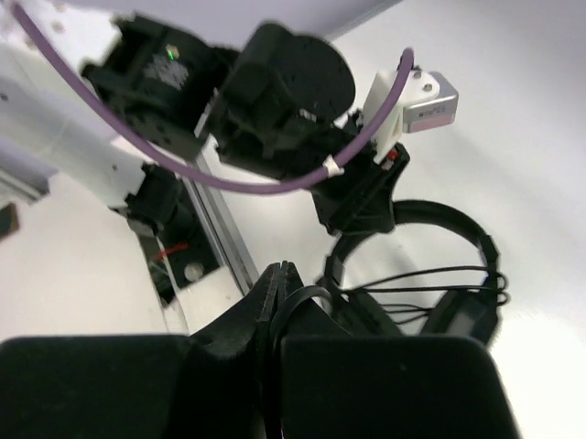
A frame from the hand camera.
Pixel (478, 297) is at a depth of 28.9 cm.
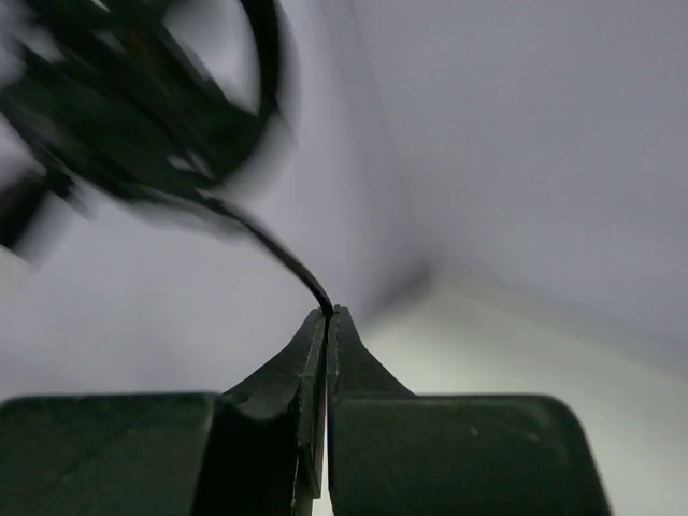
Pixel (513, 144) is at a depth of 67.7 cm.
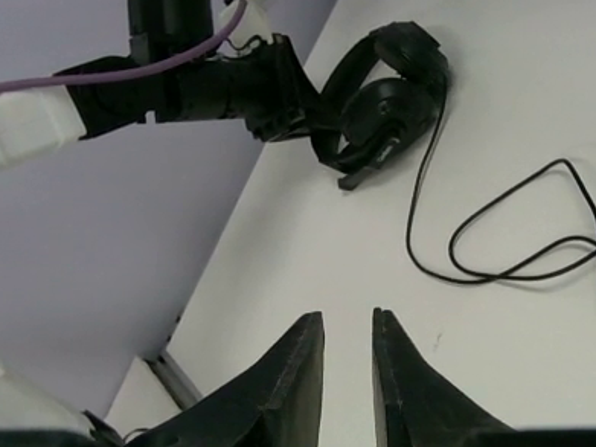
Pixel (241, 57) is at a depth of 57.4 cm.
